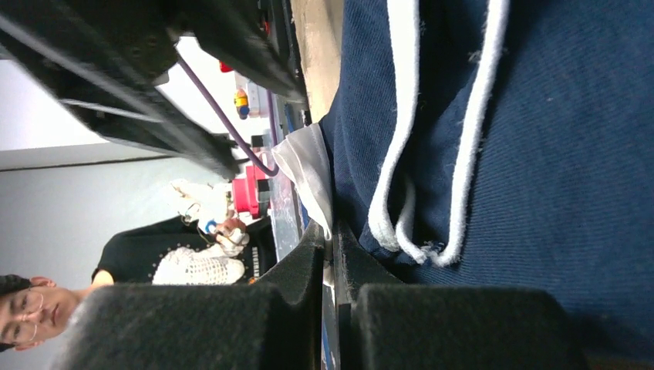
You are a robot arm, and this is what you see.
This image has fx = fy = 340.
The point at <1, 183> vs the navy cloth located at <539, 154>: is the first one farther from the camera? Yes
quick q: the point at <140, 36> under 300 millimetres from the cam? Yes
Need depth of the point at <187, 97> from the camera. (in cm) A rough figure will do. 256 centimetres
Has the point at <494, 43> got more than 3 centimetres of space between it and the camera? Yes
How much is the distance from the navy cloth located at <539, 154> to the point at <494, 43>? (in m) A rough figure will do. 0.02 metres
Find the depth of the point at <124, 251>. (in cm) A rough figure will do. 102 centimetres
